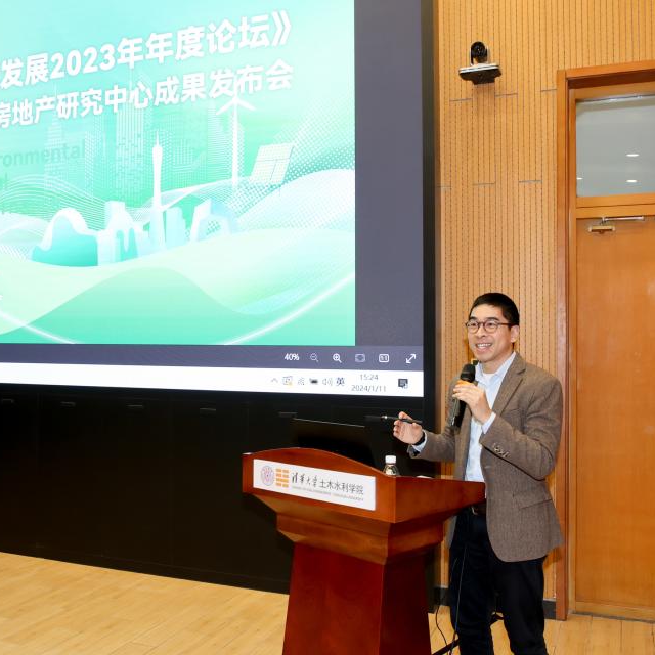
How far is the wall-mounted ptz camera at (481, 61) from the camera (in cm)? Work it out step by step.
Edge pixels: (479, 41), (479, 85)
Physical size ≈ 21.4 cm
Size in pixels = 85 - 41 = 44 px
Focal length ≈ 760 px
Depth = focal length × physical size / size in pixels = 760 × 21.4 / 44 = 369.6 cm
